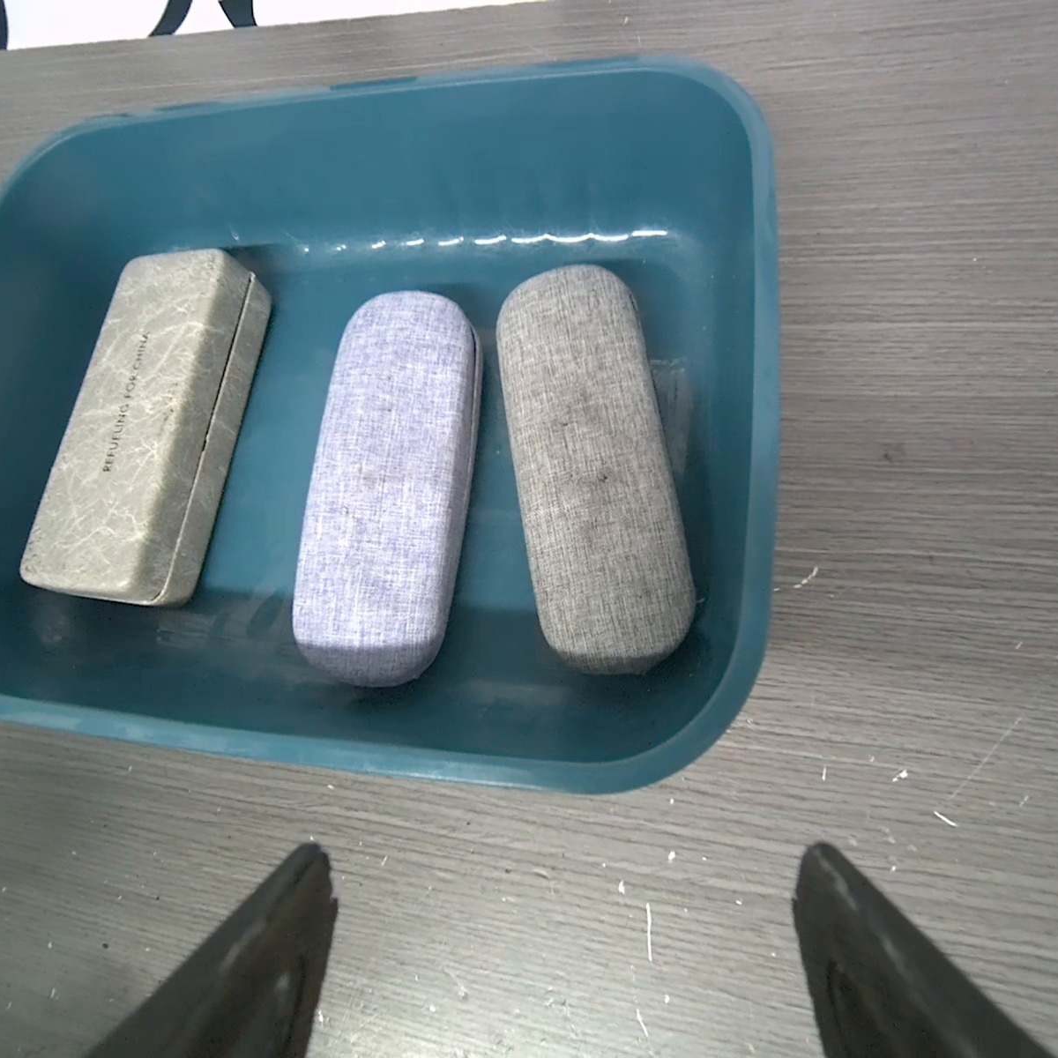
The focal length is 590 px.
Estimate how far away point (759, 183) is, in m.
0.20
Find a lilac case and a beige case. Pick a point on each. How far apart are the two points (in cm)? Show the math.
Lilac case: at (384, 484), depth ≈ 22.9 cm
Beige case: at (148, 432), depth ≈ 25.0 cm
Gap in the image plane ≈ 10.9 cm
Depth gap = 25.0 - 22.9 = 2.1 cm
Straight-line distance = √(gap in the image plane² + depth gap²) = √(10.9² + 2.1²) = 11.1 cm
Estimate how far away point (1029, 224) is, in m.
0.25
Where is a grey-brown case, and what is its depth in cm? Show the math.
Pixel: (592, 470)
Opposite edges: (554, 269), (630, 674)
Span in pixels = √((630 - 554)² + (674 - 269)²) = 412 px
Actual span ≈ 15.1 cm
Distance = focal length · actual span / span in pixels = 590 · 15.1 / 412 = 21.6 cm
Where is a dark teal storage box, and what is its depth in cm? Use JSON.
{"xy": [763, 366], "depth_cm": 17.8}
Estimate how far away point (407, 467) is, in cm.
23.1
